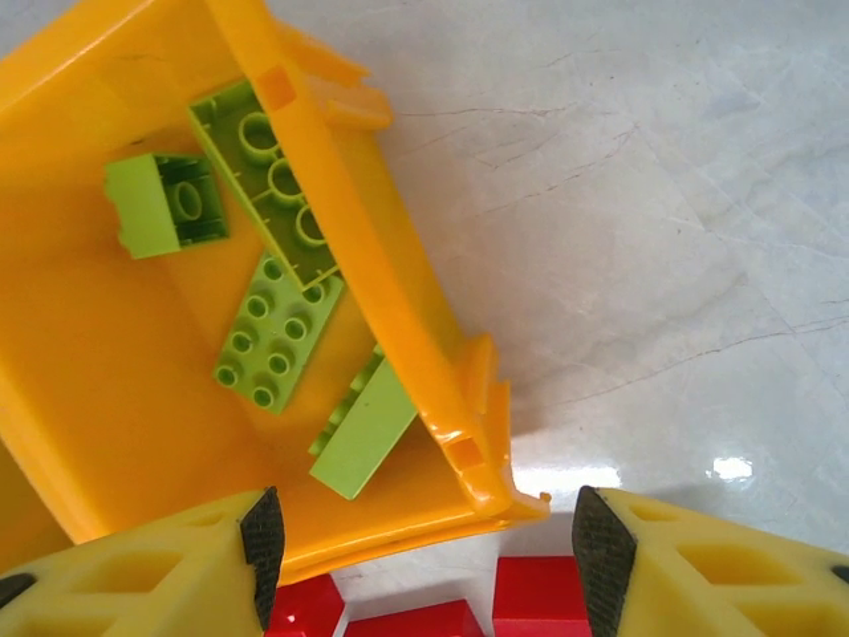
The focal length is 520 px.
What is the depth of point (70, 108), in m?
0.131
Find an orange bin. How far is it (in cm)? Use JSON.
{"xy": [120, 425], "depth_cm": 16.2}
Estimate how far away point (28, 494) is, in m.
0.243
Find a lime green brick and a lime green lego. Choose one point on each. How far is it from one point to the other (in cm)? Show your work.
Lime green brick: pixel (281, 319), depth: about 19.2 cm
Lime green lego: pixel (166, 199), depth: about 16.6 cm
Difference in the image plane: about 4.9 cm
Depth difference = 19.2 - 16.6 = 2.6 cm
Total distance = sqrt(difference in the image plane^2 + depth difference^2) = sqrt(4.9^2 + 2.6^2) = 5.5 cm
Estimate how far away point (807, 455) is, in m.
0.181
